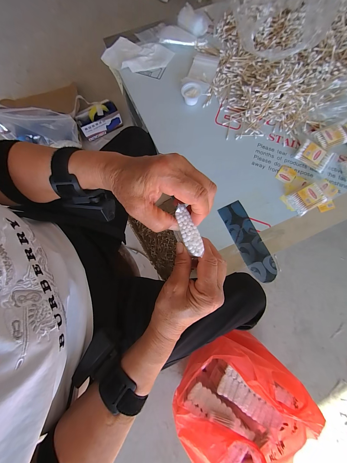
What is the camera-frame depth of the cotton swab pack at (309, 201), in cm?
45.5
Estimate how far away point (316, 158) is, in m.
0.468
